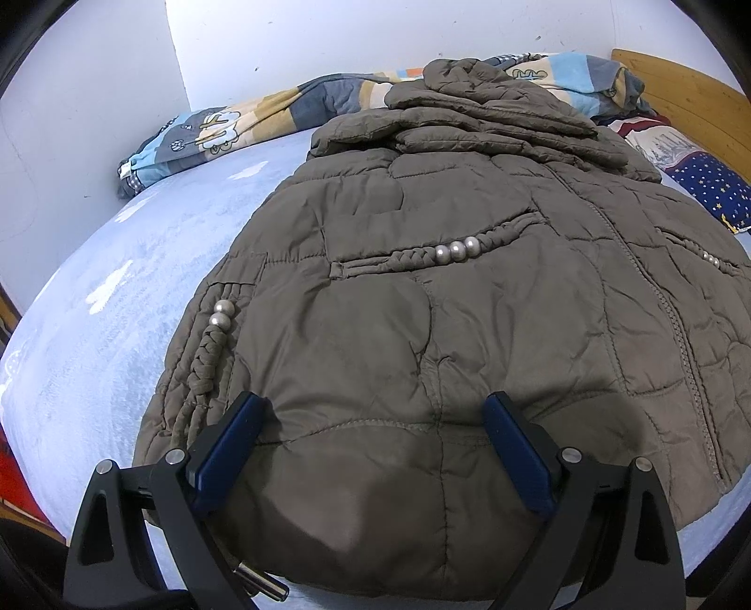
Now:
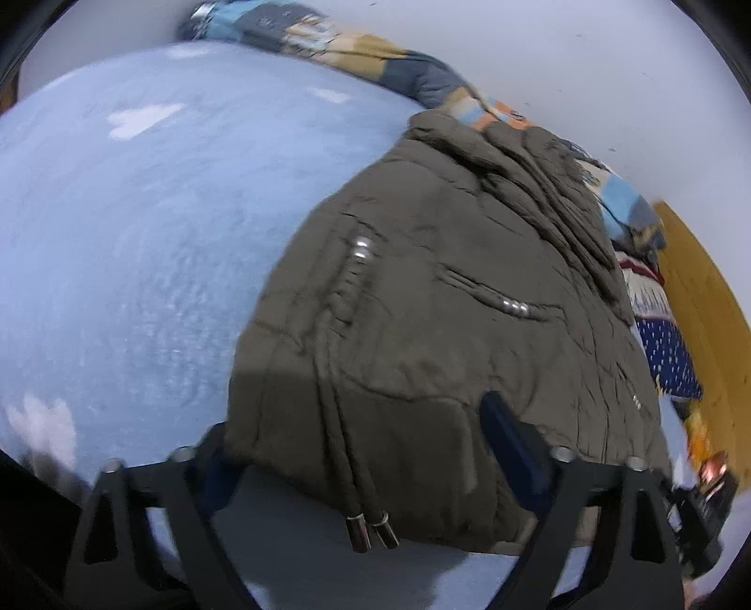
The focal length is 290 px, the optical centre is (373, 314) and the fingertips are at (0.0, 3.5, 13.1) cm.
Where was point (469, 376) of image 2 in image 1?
[377, 384]
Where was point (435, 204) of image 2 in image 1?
[317, 206]
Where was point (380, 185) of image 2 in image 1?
[249, 231]
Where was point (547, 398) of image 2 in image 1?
[541, 345]
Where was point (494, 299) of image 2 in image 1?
[420, 257]
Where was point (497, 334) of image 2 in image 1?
[434, 299]
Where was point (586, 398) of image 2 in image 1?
[618, 307]
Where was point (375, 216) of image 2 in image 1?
[240, 267]
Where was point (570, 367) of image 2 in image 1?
[571, 277]
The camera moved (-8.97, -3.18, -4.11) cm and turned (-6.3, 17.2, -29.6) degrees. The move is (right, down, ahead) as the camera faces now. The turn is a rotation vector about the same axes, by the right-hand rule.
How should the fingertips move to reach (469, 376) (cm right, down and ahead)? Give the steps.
In image 1: (377, 384)
Lens distortion: small
Corrected for the turn = (377, 384) rotated by (6.3, -17.2, 29.6) degrees = (263, 325)
Parallax in x = 263 - 469 = -206 px
Pixels from centre = 263 - 373 = -110 px
Depth = (focal length * move right - pixels from centre * move ahead) / parallax = (290 * (-8.97) - (-110) * (-4.11)) / (-206) = (-2601.3 - 452.1) / (-206) = -3053.4 / (-206) = 14.8 cm
Right of the camera ~ 5.2 cm
Down from the camera ~ 3.4 cm
Offset = (right, down, depth) - fingertips = (5.2, 3.4, 14.8) - (0.0, 3.5, 13.1) = (5.2, -0.1, 1.7) cm
Would closing now pinch that exact spot? no
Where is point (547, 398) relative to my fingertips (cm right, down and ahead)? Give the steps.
In image 1: (541, 345)
Lens distortion: too large to triangulate
Depth ~ 15.9 cm
Right of the camera ~ 11.4 cm
Down from the camera ~ 5.5 cm
Offset = (right, down, depth) - fingertips = (11.4, 5.5, 15.9) - (0.0, 3.5, 13.1) = (11.4, 2.0, 2.8) cm
Would closing now pinch that exact spot? no
